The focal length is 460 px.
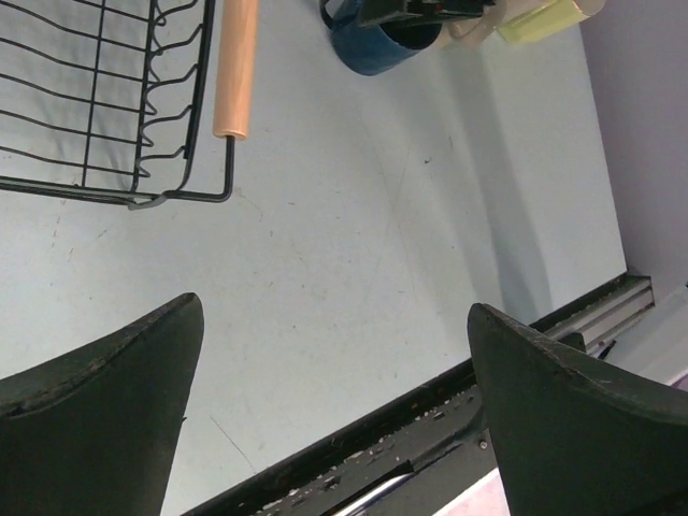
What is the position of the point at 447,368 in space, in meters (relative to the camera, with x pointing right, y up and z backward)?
(0.127, -0.135, -0.568)

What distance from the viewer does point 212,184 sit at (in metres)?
0.430

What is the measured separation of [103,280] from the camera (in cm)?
38.3

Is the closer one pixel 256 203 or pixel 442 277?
pixel 256 203

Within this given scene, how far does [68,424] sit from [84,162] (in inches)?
14.11

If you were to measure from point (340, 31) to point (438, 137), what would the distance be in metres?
0.173

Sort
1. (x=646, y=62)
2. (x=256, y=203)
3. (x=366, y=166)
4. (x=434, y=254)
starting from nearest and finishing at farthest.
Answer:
(x=256, y=203) < (x=366, y=166) < (x=434, y=254) < (x=646, y=62)

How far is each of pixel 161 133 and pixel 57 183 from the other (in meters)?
0.097

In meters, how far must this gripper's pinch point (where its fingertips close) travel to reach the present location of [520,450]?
0.067

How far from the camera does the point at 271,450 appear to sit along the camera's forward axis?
453mm

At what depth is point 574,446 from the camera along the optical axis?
8.3cm

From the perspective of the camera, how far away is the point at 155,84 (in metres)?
0.401

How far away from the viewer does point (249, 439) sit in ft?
1.452

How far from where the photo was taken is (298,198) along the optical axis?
18.62 inches

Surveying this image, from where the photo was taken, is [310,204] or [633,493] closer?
[633,493]

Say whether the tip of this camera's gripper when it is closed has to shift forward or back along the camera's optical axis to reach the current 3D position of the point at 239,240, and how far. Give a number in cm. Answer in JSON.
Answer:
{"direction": "forward", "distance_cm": 29.3}

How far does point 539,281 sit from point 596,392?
623 mm

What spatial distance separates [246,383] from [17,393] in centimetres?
38.3

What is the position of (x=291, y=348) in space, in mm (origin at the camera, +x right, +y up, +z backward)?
(-53, -92, -466)

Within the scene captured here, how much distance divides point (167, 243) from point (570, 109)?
0.614m

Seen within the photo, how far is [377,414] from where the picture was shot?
524 millimetres

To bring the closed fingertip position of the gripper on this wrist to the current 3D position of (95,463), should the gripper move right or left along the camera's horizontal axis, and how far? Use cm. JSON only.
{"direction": "left", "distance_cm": 4.3}

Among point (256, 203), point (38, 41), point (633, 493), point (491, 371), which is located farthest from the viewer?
point (256, 203)

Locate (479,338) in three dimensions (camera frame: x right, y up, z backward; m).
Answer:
(0.040, -0.024, -0.136)

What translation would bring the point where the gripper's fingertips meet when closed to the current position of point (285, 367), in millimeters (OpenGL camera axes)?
(-56, -91, -314)

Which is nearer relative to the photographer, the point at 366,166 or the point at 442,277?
the point at 366,166

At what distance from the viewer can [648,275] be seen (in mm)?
788
